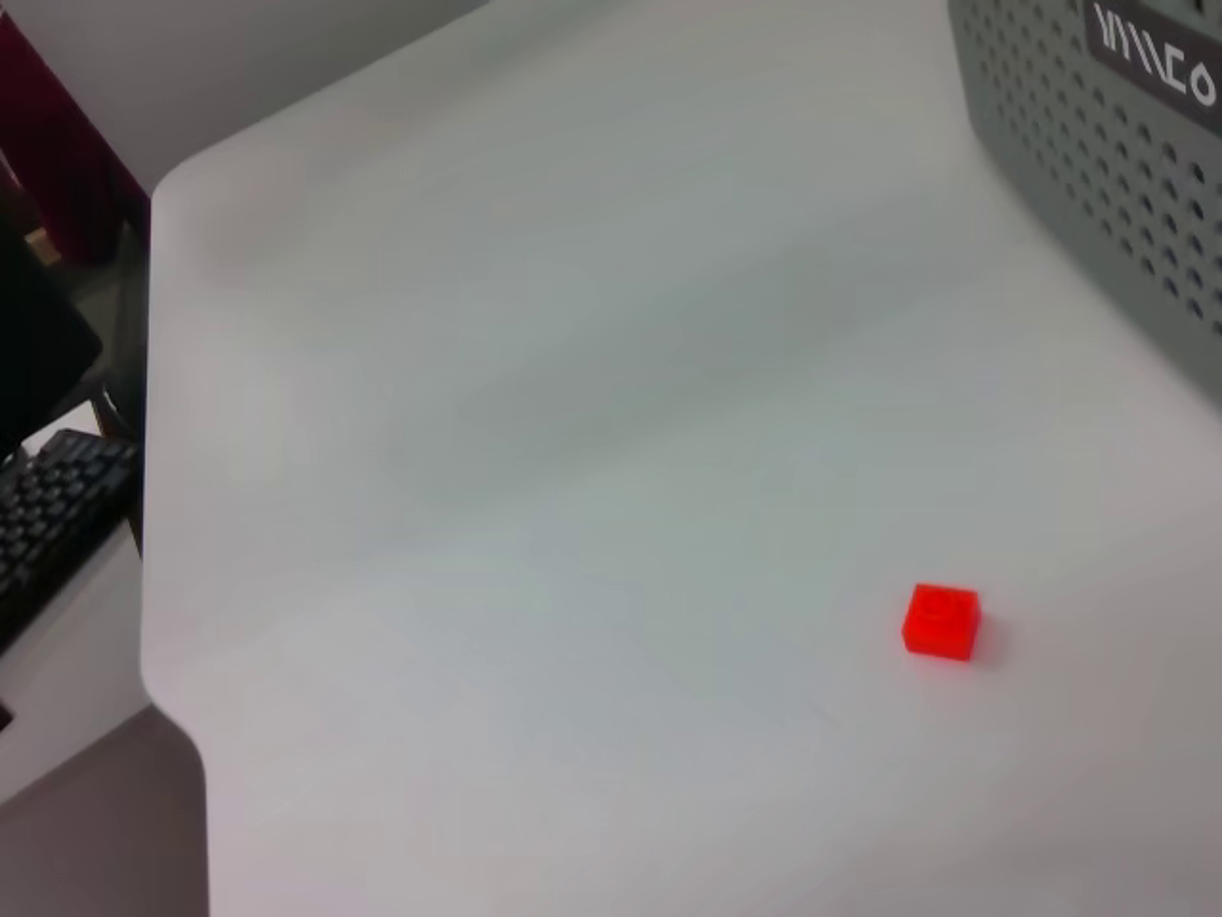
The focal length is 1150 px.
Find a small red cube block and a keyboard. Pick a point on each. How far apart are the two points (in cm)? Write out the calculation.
Small red cube block: pixel (944, 616), depth ≈ 29.1 cm
Keyboard: pixel (65, 501), depth ≈ 80.2 cm
Gap across the image ≈ 46.3 cm
Depth gap = 80.2 − 29.1 = 51.1 cm
Distance = √(gap across the image² + depth gap²) = √(46.3² + 51.1²) = 69.0 cm
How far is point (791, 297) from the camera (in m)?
0.40
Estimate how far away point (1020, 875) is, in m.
0.25
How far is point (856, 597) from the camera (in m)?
0.31
